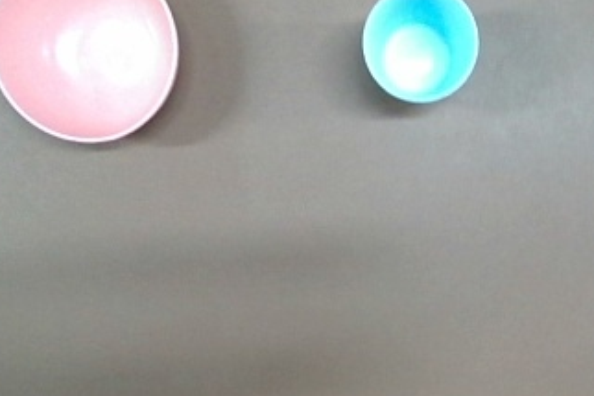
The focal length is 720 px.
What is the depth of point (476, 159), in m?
0.563
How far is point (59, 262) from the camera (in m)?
0.577
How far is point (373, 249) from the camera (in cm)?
57.5
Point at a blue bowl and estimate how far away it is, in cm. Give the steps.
Pixel: (419, 39)
Edge pixels: (379, 0), (462, 84)
Size in the image = √((462 − 379)² + (84 − 0)²) = 118 px
Physical size ≈ 8.3 cm
Distance from the camera = focal length × physical size / size in the image = 720 × 8.3 / 118 = 50.6 cm
